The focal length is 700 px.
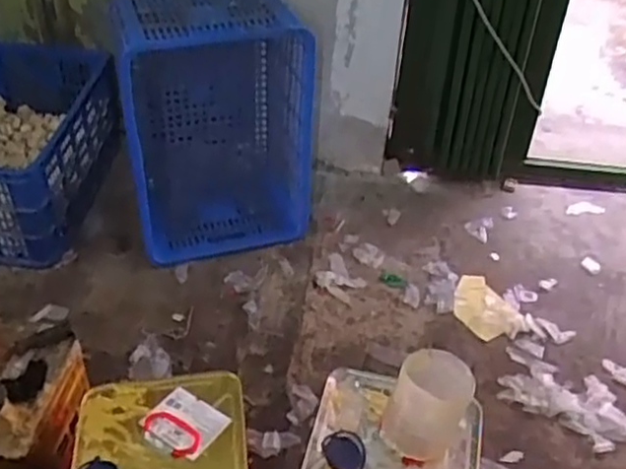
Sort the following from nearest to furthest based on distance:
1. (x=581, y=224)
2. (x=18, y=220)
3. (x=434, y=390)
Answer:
(x=434, y=390)
(x=18, y=220)
(x=581, y=224)

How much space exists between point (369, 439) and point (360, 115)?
1160mm

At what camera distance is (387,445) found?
3.338ft

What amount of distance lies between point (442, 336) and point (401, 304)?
124mm

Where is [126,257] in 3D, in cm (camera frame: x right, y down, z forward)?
(-48.0, 5.9, 182.1)

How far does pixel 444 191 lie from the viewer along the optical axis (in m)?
2.171

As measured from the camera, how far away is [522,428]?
150.3 cm

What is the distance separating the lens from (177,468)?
39.08 inches

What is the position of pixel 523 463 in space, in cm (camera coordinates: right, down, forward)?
(42.9, 46.5, 144.2)

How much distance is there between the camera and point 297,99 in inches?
64.18

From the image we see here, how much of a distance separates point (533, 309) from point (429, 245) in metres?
0.327

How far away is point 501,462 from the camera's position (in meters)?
1.435

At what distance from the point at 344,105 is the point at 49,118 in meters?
0.868

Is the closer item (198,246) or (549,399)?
(549,399)

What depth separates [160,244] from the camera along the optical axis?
179.6 cm

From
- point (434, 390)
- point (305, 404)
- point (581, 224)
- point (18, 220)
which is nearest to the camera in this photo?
point (434, 390)

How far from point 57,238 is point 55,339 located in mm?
685

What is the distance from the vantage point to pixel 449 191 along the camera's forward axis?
2.175m

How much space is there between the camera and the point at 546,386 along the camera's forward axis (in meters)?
1.597

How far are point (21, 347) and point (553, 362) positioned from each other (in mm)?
1161

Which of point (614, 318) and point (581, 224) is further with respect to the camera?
point (581, 224)

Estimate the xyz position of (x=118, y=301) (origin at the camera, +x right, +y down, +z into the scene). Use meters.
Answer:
(-0.461, 0.158, 1.680)
